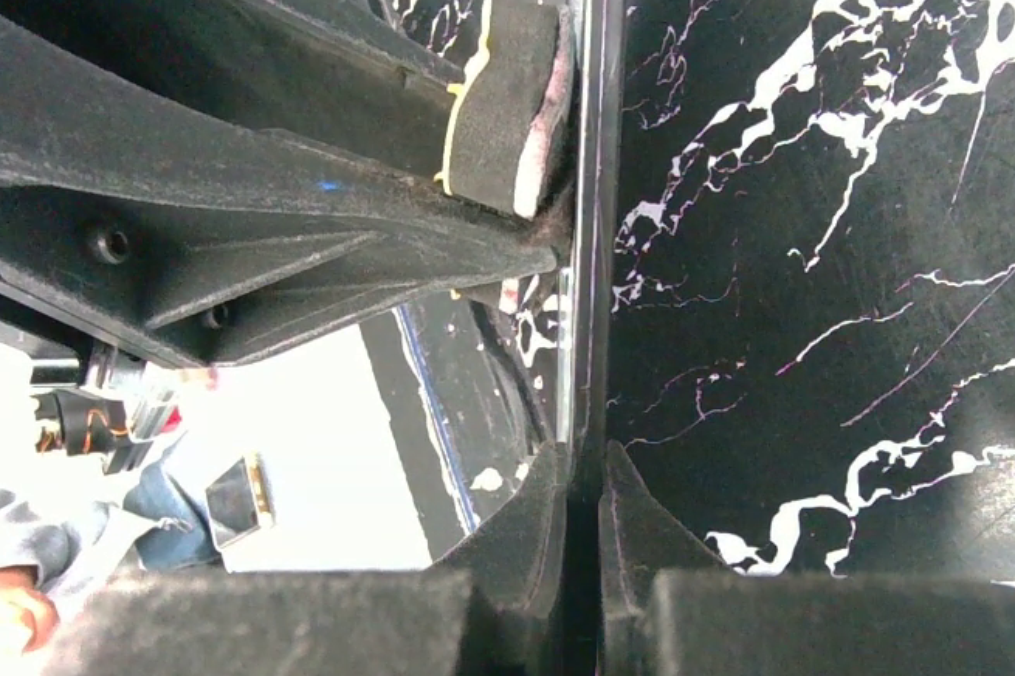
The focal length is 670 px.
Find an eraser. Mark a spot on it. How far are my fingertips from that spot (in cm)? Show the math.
Where the fingertips would meet: at (584, 452), depth ≈ 14.9 cm
Eraser: at (502, 104), depth ≈ 10.6 cm
Forward = object depth − fingertip depth = 10.6 − 14.9 = -4.3 cm
Right of the fingertips ≈ -1.2 cm
Down from the fingertips ≈ -6.0 cm
Total distance = √(forward² + right² + down²) = √((-4.3)² + (-1.2)² + (-6.0)²) = 7.5 cm
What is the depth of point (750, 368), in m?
0.254
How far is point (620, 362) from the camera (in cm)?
30.0
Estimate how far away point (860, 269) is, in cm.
22.0
